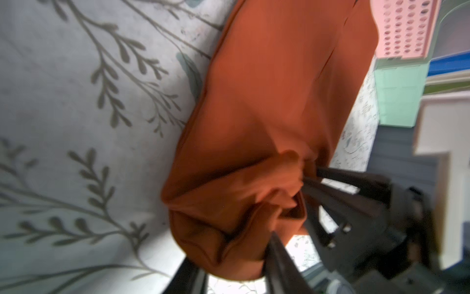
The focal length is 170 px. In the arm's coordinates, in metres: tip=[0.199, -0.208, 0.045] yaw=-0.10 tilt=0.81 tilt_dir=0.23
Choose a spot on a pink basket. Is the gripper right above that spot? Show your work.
Pink basket: at (405, 18)
Spot straight below the gripper: (234, 239)
Gap right in the image ≈ 0.382 m
Gap up in the image ≈ 0.205 m
Image right, in the arm's axes = (cos(yaw), sin(yaw)) = (cos(-0.10), sin(-0.10)) = (0.995, -0.100)
Image up, in the arm's axes = (-sin(yaw), cos(yaw)) = (0.100, 0.995)
Move = gap right × image right + gap up × image up = 0.382 × (0.995, -0.100) + 0.205 × (0.100, 0.995) = (0.401, 0.166) m
Goal = tip + move = (0.199, -0.208) + (0.401, 0.166) = (0.600, -0.042) m
Distance to move = √(0.401² + 0.166²) = 0.434 m
Lined up (within 0.02 m)? 0.434 ≥ 0.02, so no
